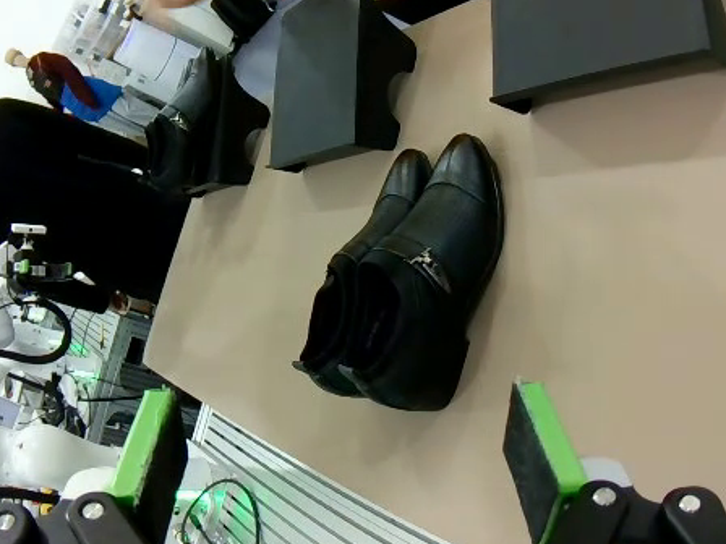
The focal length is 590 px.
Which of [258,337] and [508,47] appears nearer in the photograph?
[508,47]

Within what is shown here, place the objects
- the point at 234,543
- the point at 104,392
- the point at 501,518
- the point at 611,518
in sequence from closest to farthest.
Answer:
the point at 611,518 < the point at 501,518 < the point at 234,543 < the point at 104,392

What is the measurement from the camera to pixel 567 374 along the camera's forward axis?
438mm

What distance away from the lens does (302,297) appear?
0.776 metres

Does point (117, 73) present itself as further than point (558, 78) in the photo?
Yes

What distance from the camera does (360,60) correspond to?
67.8 cm

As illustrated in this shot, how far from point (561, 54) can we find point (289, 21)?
1.658 feet

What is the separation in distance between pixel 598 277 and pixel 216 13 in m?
4.054

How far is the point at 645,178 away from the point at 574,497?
0.394 m

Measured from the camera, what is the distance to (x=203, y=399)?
911mm

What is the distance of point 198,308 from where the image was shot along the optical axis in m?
1.037

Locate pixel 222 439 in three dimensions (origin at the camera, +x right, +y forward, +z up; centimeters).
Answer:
(-27.0, 109.9, -33.1)

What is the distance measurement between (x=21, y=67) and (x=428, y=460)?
15.921ft

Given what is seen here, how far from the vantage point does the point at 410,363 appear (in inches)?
19.10

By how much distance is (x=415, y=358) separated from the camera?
1.597 ft

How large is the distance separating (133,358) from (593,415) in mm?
1957

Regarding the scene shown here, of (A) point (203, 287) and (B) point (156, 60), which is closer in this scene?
(A) point (203, 287)

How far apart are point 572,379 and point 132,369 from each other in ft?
6.269

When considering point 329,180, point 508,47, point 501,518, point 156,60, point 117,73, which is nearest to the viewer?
point 501,518

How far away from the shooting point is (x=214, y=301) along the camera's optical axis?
38.78 inches

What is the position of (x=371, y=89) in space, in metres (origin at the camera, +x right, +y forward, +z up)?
(0.012, 0.694, 0.222)

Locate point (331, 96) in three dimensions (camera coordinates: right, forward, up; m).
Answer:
(-0.038, 0.715, 0.220)

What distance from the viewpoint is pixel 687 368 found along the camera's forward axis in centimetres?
36.1
